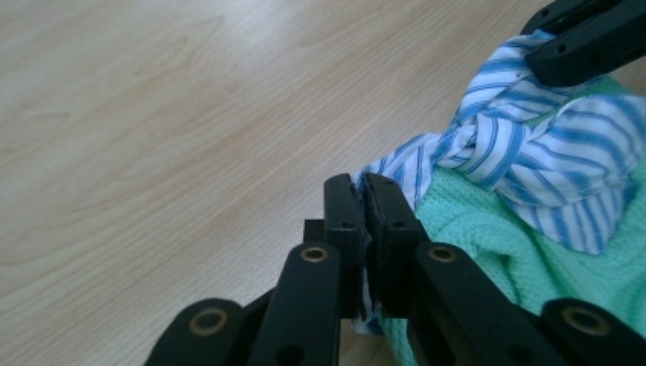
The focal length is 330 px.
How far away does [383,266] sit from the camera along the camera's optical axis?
0.076 metres

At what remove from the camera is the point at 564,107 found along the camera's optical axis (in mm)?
117

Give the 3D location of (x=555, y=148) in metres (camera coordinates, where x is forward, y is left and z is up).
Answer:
(0.116, -0.082, 0.012)

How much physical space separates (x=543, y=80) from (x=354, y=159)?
8.1 centimetres

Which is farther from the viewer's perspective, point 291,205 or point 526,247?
point 291,205

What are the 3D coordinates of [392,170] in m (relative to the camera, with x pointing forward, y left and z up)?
(0.097, -0.020, 0.004)

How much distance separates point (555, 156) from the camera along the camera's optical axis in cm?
11.3

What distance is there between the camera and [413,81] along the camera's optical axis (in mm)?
178

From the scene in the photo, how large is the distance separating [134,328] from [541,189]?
0.152 meters

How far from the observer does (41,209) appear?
14.3cm

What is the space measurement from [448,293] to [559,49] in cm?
11.0

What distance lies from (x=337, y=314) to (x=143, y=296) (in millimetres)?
105

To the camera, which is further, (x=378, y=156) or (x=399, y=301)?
(x=378, y=156)

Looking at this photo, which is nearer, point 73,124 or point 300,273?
point 300,273

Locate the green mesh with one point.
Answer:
(488, 237)

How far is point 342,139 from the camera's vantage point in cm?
16.2

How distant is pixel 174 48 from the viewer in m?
0.185

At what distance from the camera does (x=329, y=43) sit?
0.618ft
